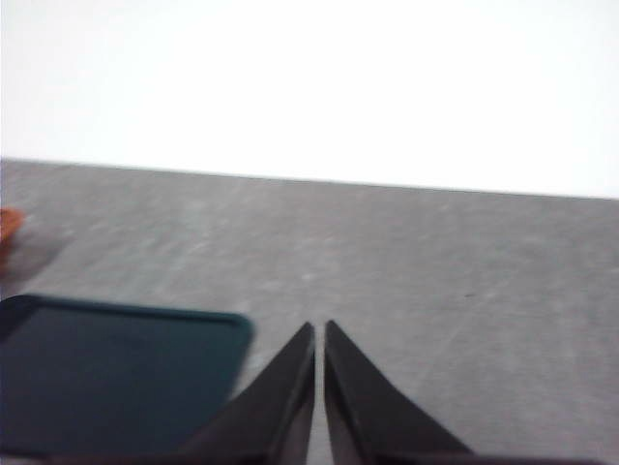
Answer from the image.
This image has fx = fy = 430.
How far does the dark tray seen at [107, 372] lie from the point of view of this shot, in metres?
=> 0.381 metres
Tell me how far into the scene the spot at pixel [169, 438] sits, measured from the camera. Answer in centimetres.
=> 32.9 centimetres
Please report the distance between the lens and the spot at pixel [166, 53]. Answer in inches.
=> 26.5 inches
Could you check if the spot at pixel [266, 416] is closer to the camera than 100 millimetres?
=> yes
